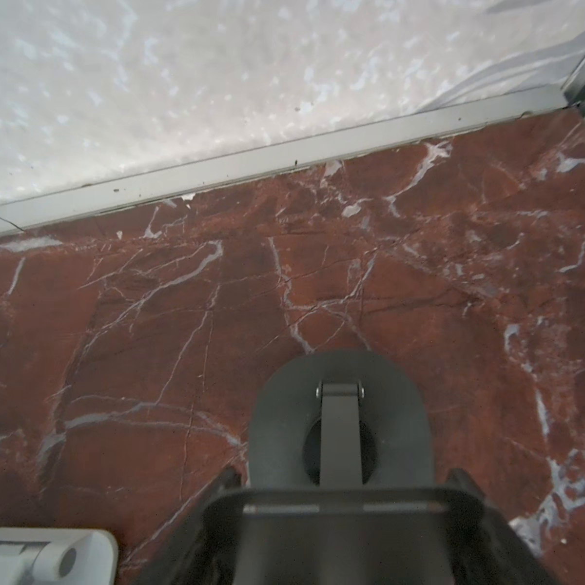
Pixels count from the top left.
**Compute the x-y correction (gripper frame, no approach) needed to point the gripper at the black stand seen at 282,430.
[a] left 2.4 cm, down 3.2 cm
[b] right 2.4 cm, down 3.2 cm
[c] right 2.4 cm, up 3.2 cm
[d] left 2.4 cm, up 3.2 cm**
[a]

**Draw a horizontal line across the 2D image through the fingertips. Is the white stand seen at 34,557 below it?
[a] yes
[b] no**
[a]

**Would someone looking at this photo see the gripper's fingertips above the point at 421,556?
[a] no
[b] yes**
[b]

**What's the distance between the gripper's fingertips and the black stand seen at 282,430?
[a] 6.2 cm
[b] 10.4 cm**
[a]

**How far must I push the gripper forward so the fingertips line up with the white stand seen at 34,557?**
1.3 cm.

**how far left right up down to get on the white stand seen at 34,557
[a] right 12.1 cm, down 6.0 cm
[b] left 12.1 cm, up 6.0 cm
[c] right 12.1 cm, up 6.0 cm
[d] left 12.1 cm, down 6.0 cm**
[d]

